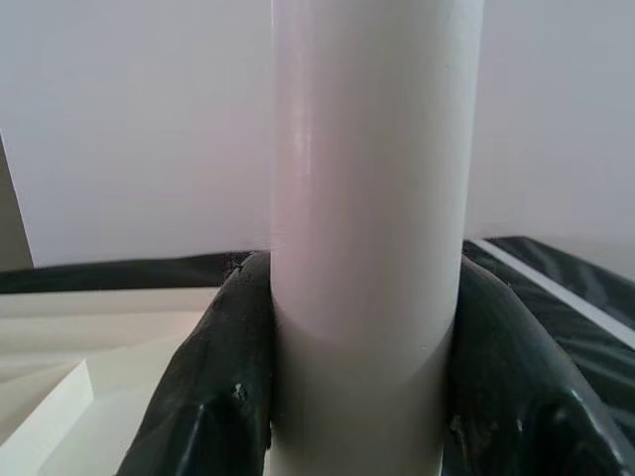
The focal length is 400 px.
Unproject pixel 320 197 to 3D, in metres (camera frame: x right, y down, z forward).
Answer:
(0.000, -0.005, 0.060)

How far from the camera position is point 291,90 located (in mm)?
62

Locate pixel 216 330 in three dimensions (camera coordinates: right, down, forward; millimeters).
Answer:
(-16, 15, 61)

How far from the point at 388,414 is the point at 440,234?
0.101ft

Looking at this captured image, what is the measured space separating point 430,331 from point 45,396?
0.952 ft

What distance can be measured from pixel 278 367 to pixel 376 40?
0.179ft

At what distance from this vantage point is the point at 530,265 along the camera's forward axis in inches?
21.22

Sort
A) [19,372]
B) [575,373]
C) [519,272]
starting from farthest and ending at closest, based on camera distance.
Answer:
[519,272]
[19,372]
[575,373]

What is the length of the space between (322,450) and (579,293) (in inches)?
18.90

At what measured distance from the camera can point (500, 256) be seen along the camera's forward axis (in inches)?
22.36

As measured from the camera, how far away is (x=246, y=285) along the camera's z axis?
0.233ft

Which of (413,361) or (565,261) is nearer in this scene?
(413,361)

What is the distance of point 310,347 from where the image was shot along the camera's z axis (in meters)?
0.065

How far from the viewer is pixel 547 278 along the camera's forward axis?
1.626 ft

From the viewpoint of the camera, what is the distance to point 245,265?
0.257ft

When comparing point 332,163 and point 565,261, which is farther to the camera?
point 565,261

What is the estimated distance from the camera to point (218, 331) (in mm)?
61

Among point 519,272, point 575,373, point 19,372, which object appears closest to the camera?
point 575,373

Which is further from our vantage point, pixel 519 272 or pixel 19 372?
pixel 519 272

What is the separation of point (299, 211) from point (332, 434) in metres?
0.038

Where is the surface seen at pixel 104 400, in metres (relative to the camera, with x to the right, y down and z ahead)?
(-0.141, 0.111, 0.263)

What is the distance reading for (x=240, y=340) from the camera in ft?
0.196

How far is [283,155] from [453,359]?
0.044m
